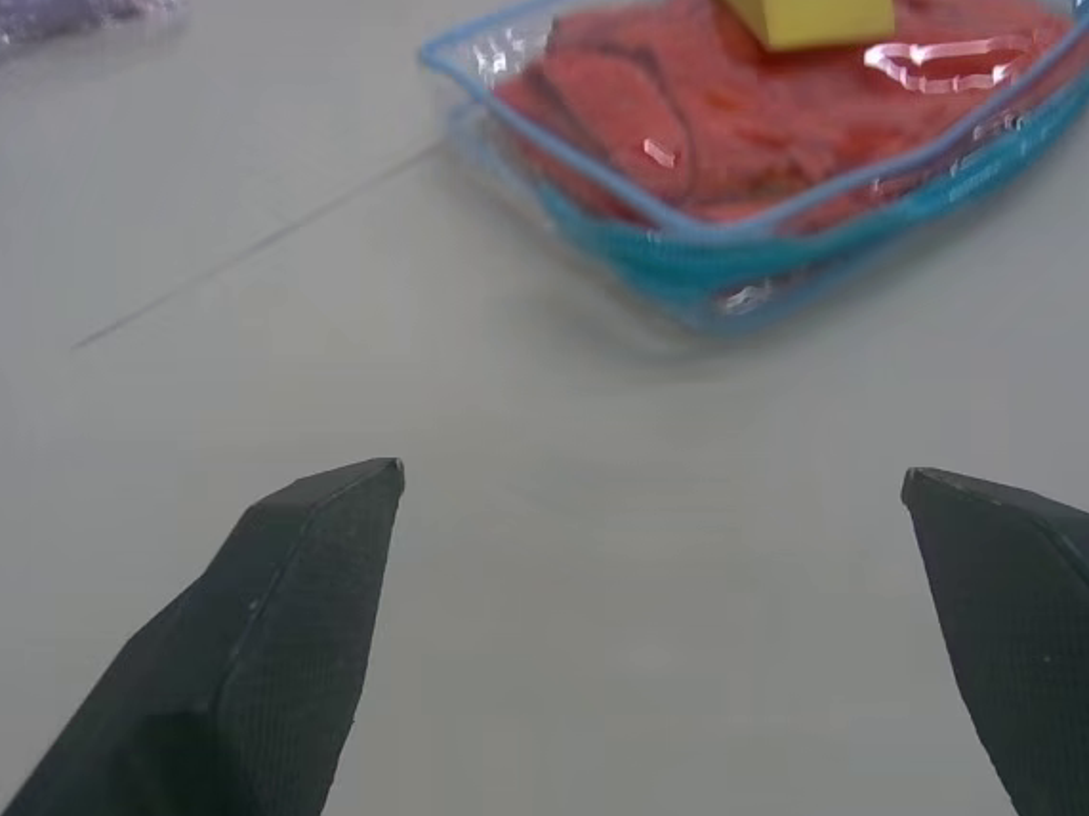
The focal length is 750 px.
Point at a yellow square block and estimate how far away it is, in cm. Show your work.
Pixel: (792, 16)
Opposite edges: (742, 17), (893, 17)
Size in pixels = 893 - 742 = 151 px
Actual size: about 5.5 cm
Distance from the camera = focal length * actual size / size in pixels = 750 * 5.5 / 151 = 27.3 cm
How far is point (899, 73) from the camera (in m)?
0.262
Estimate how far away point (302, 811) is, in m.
0.068
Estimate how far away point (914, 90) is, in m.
0.258
